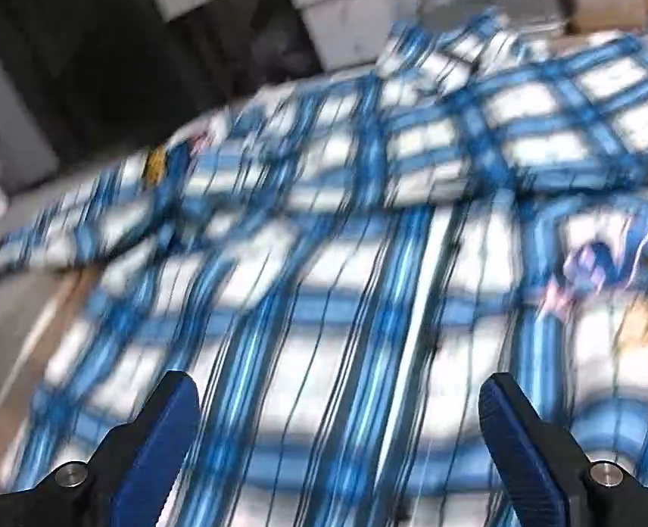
* **the large blue-and-white plaid shirt at 403,306 camera depth:** 27 cm
* **camera depth of the spot at pixel 227,267:** 37 cm
* **measured depth of the spot at pixel 559,383:** 19 cm
* **the spot at pixel 456,472 z distance from camera:** 19 cm
* **the spot at pixel 388,314 observed depth:** 27 cm
* **the spot at pixel 227,267 distance from the large blue-and-white plaid shirt at 403,306:** 16 cm
* **measured distance the spot at pixel 20,142 to the spot at pixel 559,383:** 325 cm
